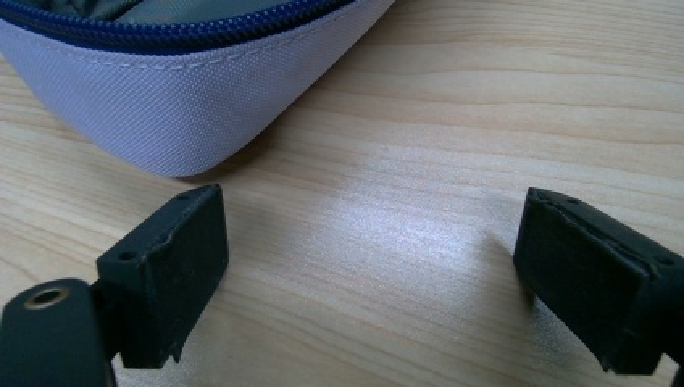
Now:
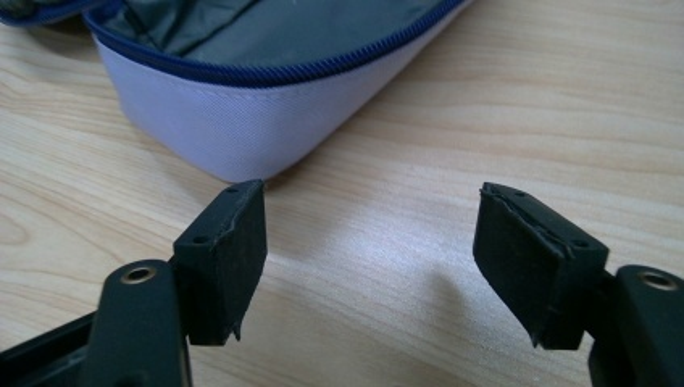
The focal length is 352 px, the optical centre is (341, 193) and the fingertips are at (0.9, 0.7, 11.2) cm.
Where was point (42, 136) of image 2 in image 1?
out of view
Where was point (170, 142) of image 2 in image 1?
[83, 129]
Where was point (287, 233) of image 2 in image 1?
[238, 233]
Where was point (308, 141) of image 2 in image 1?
[254, 121]
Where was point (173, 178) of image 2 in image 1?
[100, 172]
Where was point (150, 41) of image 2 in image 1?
[70, 4]
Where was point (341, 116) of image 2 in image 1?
[294, 89]
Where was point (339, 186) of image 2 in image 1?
[301, 174]
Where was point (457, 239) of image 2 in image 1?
[441, 232]
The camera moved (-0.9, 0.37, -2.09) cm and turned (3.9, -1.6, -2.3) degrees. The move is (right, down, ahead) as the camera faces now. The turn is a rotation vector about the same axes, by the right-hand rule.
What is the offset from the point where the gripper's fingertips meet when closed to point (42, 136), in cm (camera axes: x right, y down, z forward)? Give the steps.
In image 1: out of view, so can't triangulate
Depth by eye ≈ 14.7 cm
Right of the camera = (x − centre x) × depth / focal length = (42 − 341) × 14.7 / 352 = -12.5 cm
Down from the camera = (y − centre y) × depth / focal length = (136 − 193) × 14.7 / 352 = -2.4 cm
Offset = (right, down, depth) − fingertips = (-12.5, -2.4, 14.7) − (0.9, 0.7, 11.2) = (-13.4, -3.1, 3.5) cm
If I closed now, would that point be between the fingertips? no
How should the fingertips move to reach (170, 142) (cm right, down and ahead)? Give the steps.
In image 1: (83, 129)
Lens distortion: small
Corrected for the turn = (83, 129) rotated by (-3.9, 1.6, 2.3) degrees = (103, 145)
Parallax in x = 103 − 170 = -67 px
Pixels from centre = 103 − 341 = -238 px
Depth = (focal length × move right − pixels from centre × move ahead) / parallax = (352 × (-0.9) − (-238) × (-2.09)) / (-67) = (-316.8 − 497.42) / (-67) = -814.22 / (-67) = 12.2 cm
Right of the camera = (x − centre x) × depth / focal length = (170 − 341) × 12.2 / 352 = -5.9 cm
Down from the camera = (y − centre y) × depth / focal length = (142 − 193) × 12.2 / 352 = -1.8 cm
Offset = (right, down, depth) − fingertips = (-5.9, -1.8, 12.2) − (0.9, 0.7, 11.2) = (-6.8, -2.5, 1.0) cm
If I closed now, would that point be between the fingertips? no
